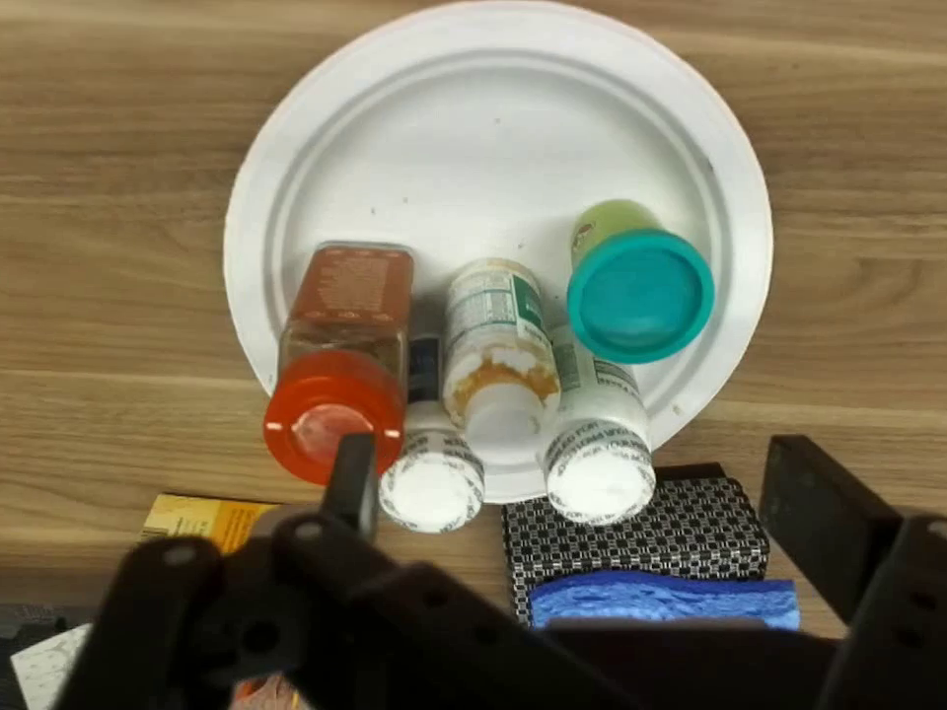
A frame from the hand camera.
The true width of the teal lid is 5 centimeters.
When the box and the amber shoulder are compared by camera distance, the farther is the box.
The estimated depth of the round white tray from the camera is 28 centimeters.
